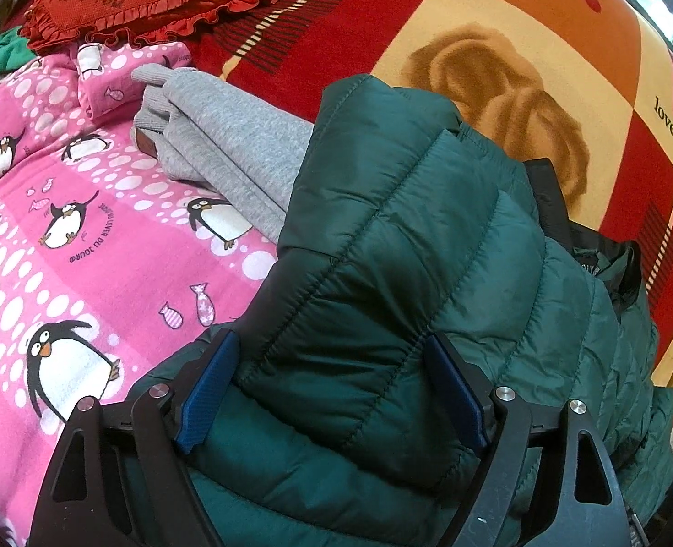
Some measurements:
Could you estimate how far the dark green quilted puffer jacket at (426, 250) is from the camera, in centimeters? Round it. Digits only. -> 11
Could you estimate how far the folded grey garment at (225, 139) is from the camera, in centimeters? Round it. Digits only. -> 16
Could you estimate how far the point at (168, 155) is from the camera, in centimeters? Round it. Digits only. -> 17
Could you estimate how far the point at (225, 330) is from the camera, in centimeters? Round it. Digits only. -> 10
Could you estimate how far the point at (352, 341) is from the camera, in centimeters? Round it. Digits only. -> 10
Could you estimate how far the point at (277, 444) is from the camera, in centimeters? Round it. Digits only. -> 9
